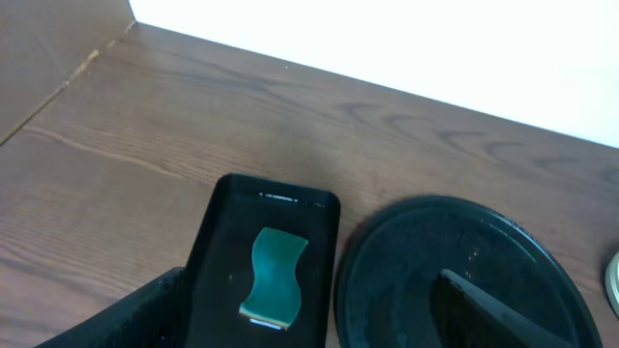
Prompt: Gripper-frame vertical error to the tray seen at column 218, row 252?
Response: Down 22.6 cm

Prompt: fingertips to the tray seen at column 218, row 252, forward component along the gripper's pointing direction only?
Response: 28.2 cm

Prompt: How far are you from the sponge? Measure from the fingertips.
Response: 33.7 cm

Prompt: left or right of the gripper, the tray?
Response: Left

